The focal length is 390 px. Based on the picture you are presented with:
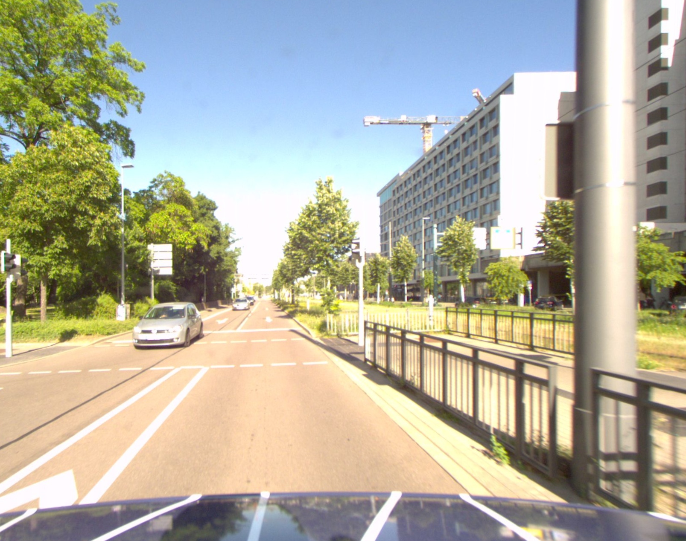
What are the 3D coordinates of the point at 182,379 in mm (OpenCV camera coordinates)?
(-3369, 2265, 7438)

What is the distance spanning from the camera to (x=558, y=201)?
131 inches

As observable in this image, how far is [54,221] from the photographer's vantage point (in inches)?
593

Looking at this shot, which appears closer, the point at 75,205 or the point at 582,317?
the point at 582,317

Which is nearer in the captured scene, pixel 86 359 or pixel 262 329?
pixel 86 359

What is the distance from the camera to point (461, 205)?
252 feet

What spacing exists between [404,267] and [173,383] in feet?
123

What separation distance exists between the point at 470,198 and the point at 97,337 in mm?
68755

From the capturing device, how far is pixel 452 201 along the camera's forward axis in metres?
80.0

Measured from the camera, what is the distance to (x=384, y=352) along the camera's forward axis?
7271mm

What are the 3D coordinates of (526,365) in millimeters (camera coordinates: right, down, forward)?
(3845, 2120, 9376)

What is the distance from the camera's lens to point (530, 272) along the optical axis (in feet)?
210

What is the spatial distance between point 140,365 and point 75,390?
2634mm

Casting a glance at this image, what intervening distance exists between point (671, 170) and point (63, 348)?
62.6 metres

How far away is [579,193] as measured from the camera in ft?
11.0

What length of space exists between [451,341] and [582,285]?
1106 cm

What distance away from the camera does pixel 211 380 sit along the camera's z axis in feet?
24.5

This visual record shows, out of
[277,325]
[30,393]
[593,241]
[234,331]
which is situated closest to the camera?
[593,241]

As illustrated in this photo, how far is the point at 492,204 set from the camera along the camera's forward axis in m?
67.0

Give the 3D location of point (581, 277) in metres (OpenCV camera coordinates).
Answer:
(1.64, 0.07, 3.20)

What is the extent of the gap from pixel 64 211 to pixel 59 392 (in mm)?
11832

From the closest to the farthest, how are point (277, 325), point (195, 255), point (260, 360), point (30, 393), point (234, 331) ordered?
point (30, 393), point (260, 360), point (234, 331), point (277, 325), point (195, 255)

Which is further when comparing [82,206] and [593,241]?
[82,206]
